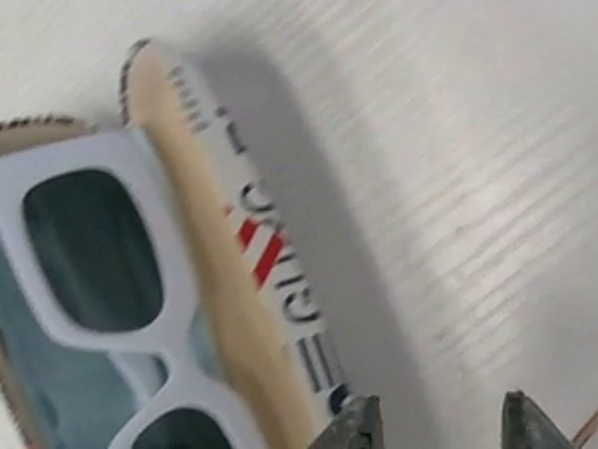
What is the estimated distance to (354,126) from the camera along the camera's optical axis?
260mm

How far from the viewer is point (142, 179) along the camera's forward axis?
0.895 feet

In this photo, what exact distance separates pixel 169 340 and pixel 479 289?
0.092m

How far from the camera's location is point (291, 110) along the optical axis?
26.8cm

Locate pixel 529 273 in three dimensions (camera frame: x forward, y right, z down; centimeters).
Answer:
(24.1, 6.7, 1.4)

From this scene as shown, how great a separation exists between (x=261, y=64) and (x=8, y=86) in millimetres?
90

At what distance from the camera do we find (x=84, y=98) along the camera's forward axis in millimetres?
296

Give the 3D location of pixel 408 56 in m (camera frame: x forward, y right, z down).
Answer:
(0.253, 0.033, -0.048)

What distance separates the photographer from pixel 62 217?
25.7 cm

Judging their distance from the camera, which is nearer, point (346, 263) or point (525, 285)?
point (525, 285)

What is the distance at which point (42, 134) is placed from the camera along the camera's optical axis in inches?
10.69

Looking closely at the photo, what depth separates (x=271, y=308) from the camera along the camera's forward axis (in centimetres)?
23.6

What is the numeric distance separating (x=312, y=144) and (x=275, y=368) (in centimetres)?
6.9

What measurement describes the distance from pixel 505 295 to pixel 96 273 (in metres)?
0.117

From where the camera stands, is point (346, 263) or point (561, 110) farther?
point (346, 263)

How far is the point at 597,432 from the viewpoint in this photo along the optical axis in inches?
9.25

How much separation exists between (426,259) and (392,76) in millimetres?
54

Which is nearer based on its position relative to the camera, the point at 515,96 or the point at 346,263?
the point at 515,96

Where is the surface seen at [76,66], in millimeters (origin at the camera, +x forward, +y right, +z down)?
(296, -69, -49)

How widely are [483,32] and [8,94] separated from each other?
0.522ft

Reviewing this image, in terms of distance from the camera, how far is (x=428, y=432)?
0.255m
